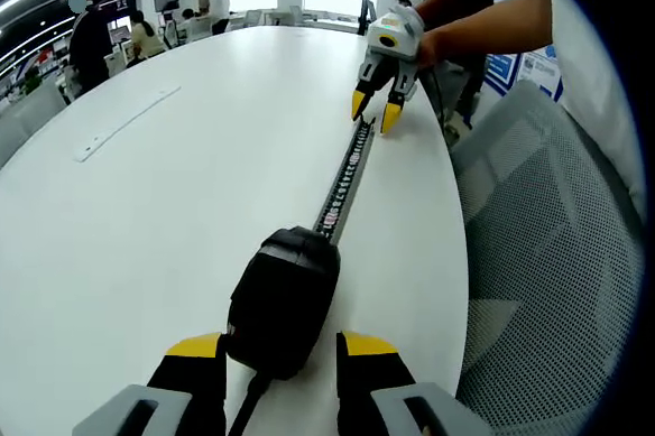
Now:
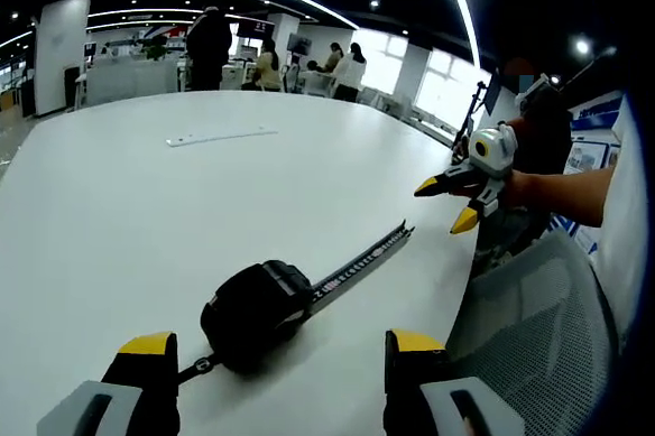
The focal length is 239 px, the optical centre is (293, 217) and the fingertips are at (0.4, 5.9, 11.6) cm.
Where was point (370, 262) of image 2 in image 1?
[354, 172]
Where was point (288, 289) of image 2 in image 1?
[315, 265]
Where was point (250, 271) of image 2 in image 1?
[258, 268]
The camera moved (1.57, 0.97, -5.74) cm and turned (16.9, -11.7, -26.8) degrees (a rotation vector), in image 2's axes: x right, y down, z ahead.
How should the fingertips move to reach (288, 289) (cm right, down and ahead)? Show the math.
In image 1: (315, 265)
Lens distortion: small
Corrected for the turn = (315, 265) rotated by (-16.9, 11.7, 26.8) degrees = (324, 364)
Parallax in y = 364 - 289 = 75 px
Pixels from centre = 364 - 217 = 147 px
Depth = (focal length × move down - pixels from centre × move ahead) / parallax = (239 × 0.97 - 147 × (-5.74)) / 75 = (231.83 - (-843.78)) / 75 = 1075.61 / 75 = 14.3 cm
Right of the camera ≈ -0.3 cm
Down from the camera ≈ 4.5 cm
Offset = (right, down, depth) - fingertips = (-0.3, 4.5, 14.3) - (0.4, 5.9, 11.6) = (-0.7, -1.4, 2.7) cm
Between the fingers? no
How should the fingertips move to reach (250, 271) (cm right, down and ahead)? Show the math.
In image 1: (258, 268)
Lens distortion: small
Corrected for the turn = (258, 268) rotated by (-16.9, 11.7, 26.8) degrees = (266, 332)
Parallax in y = 332 - 271 = 61 px
Pixels from centre = 332 - 217 = 115 px
Depth = (focal length × move down - pixels from centre × move ahead) / parallax = (239 × 0.97 - 115 × (-5.74)) / 61 = (231.83 - (-660.1)) / 61 = 891.93 / 61 = 14.6 cm
Right of the camera = (x - centre x) × depth / focal length = (250 - 293) × 14.6 / 239 = -2.6 cm
Down from the camera = (y - centre y) × depth / focal length = (271 - 217) × 14.6 / 239 = 3.3 cm
Offset = (right, down, depth) - fingertips = (-2.6, 3.3, 14.6) - (0.4, 5.9, 11.6) = (-3.0, -2.6, 3.0) cm
Between the fingers? no
